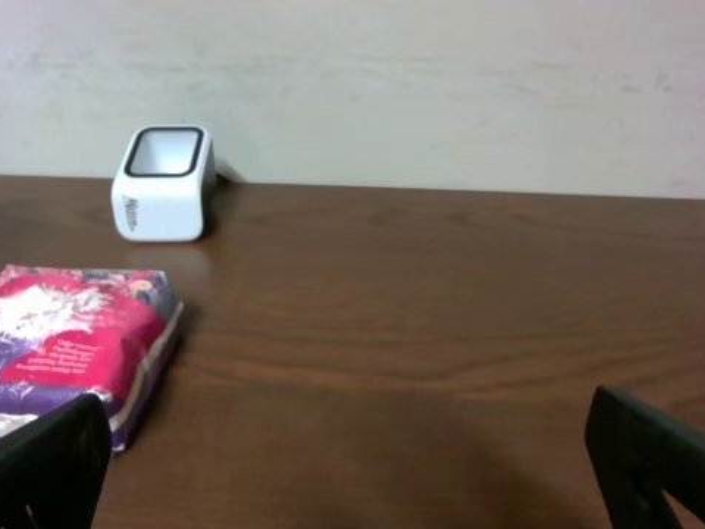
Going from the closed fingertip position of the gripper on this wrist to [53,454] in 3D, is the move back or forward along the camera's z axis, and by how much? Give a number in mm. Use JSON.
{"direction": "back", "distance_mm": 21}

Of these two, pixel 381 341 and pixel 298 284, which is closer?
pixel 381 341

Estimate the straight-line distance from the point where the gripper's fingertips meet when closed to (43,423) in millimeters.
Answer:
52

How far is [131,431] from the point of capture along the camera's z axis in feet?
0.91

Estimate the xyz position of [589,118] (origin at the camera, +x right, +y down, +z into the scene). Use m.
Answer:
(0.277, -0.171, 0.561)

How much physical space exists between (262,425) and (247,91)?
406 mm

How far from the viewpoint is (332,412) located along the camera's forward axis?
302 mm

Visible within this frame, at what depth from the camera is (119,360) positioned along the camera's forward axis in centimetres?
26.5

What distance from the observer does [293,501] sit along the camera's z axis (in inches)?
9.84

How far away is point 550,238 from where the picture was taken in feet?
1.64

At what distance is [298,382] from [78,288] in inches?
6.24

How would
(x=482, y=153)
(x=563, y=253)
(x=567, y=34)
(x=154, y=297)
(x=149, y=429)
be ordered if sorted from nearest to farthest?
(x=149, y=429)
(x=154, y=297)
(x=563, y=253)
(x=567, y=34)
(x=482, y=153)

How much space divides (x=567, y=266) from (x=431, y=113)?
0.777 feet

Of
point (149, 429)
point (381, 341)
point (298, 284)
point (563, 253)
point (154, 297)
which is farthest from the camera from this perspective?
point (563, 253)

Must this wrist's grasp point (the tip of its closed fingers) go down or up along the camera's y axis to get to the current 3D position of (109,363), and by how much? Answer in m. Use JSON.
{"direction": "down", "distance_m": 0.021}

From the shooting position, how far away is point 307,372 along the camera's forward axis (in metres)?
0.33

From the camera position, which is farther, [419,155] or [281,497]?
[419,155]

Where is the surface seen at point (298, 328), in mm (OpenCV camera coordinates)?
(-42, 50, 371)

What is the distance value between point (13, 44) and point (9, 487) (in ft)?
2.14

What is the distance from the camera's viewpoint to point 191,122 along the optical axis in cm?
57.6

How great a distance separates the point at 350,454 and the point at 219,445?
0.08 metres

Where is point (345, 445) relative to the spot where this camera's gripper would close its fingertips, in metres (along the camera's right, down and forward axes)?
(-0.001, 0.072, 0.186)

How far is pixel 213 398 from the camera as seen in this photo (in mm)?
308

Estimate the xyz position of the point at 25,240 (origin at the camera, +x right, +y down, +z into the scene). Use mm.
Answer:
(-337, -25, 478)

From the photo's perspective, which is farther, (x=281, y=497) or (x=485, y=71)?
(x=485, y=71)

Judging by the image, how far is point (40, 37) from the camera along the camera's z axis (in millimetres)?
531

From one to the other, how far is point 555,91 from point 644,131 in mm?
120
